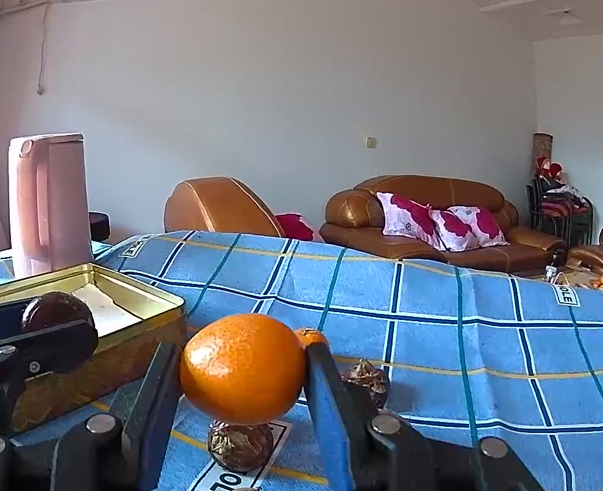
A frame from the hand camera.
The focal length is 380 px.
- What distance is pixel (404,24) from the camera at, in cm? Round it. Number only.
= 286
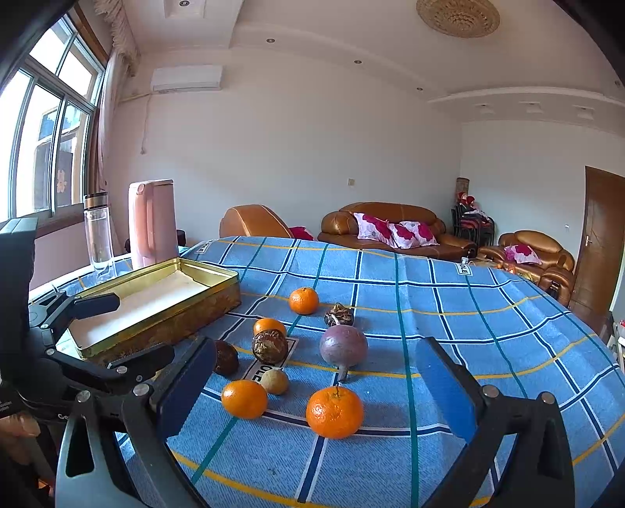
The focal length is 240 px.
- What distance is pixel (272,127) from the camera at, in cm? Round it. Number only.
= 235
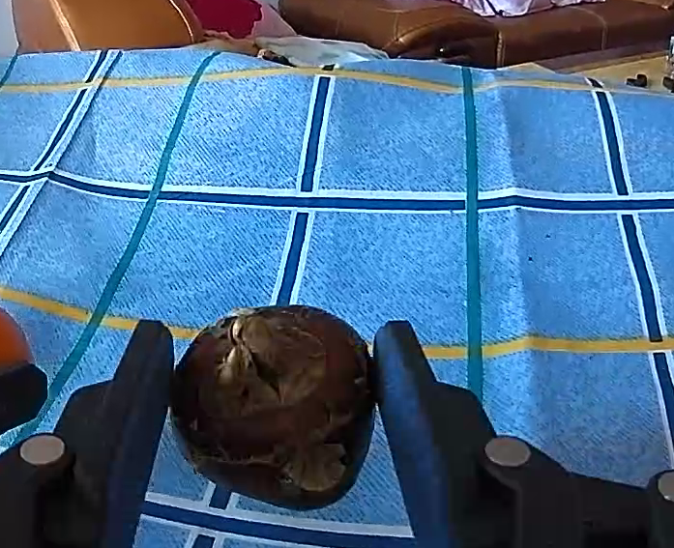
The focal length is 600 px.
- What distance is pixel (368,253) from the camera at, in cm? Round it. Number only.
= 27
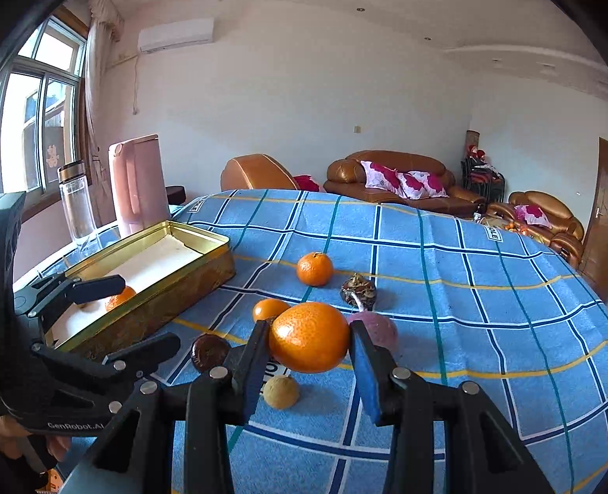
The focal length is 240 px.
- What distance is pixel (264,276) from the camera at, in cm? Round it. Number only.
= 32
